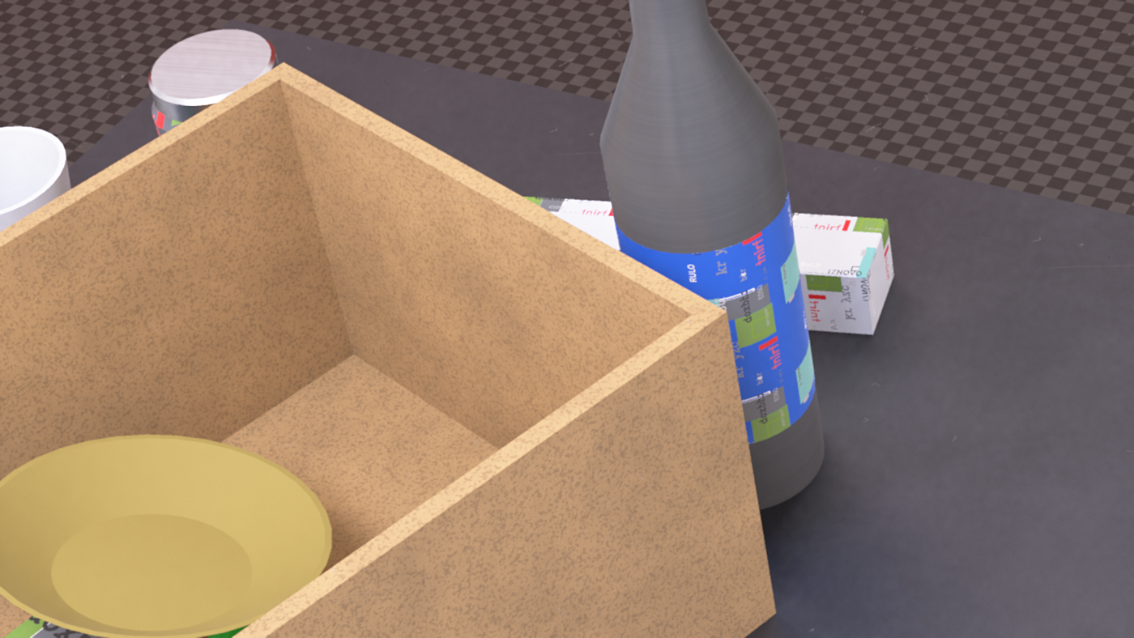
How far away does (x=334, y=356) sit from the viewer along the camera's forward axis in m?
1.438

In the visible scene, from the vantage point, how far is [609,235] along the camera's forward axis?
143.2 cm

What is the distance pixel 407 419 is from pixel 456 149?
225mm

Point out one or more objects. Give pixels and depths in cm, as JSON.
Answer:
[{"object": "plate", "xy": [156, 537], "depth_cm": 128.2}]

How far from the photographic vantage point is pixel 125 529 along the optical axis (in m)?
1.285

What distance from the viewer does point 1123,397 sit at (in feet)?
4.377

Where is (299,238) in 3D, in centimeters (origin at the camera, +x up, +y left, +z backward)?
(3.9, 12.8, -139.0)

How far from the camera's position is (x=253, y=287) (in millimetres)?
1383

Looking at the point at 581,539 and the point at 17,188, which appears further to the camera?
the point at 17,188

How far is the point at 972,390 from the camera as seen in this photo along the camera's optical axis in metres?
1.355

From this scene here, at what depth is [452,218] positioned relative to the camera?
1.280 m

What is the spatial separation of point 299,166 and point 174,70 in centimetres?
11.8

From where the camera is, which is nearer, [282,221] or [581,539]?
[581,539]

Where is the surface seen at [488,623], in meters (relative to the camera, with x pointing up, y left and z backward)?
(-0.119, 0.031, -1.136)

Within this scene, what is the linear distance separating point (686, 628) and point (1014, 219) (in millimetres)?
337

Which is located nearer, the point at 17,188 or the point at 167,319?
the point at 167,319

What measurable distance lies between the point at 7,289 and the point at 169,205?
8.8cm

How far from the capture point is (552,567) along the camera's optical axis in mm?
1149
